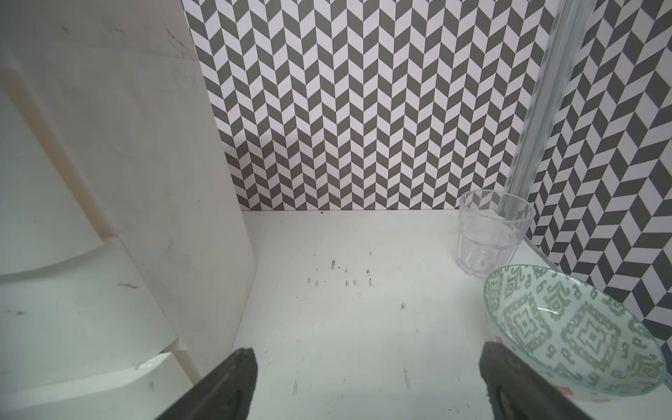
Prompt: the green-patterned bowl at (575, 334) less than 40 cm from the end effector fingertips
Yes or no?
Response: yes

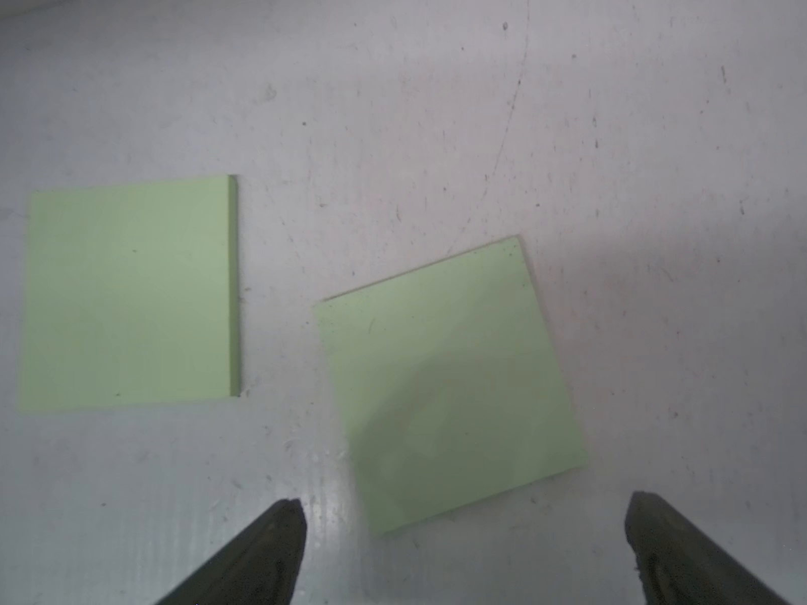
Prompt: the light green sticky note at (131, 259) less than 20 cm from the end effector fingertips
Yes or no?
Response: yes

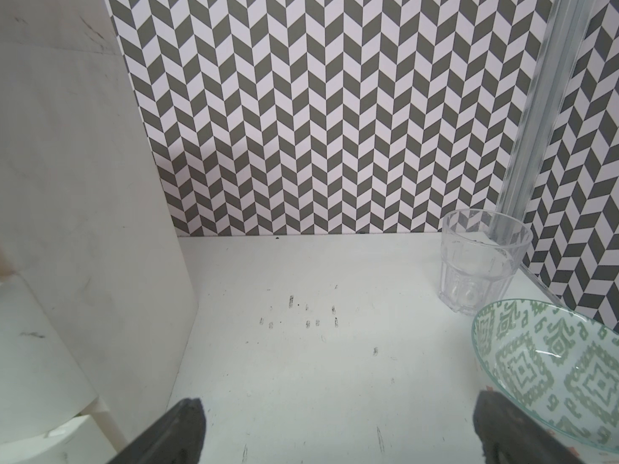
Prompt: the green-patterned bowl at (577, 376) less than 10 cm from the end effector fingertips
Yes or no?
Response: no

